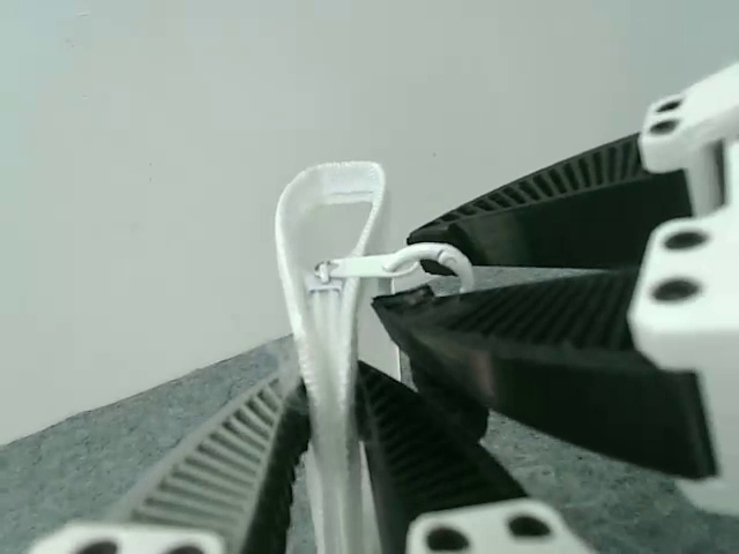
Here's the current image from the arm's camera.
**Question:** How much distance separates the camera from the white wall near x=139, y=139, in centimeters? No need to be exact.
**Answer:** around 40 centimeters

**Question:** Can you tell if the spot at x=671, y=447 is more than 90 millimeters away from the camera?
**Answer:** no

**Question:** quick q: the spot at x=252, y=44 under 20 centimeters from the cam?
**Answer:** no

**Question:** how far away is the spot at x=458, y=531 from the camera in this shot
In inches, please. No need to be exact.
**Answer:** around 3 inches

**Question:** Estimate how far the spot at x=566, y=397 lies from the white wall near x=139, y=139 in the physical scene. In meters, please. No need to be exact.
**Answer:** around 0.40 meters

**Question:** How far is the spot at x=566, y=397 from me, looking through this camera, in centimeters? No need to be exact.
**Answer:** around 8 centimeters

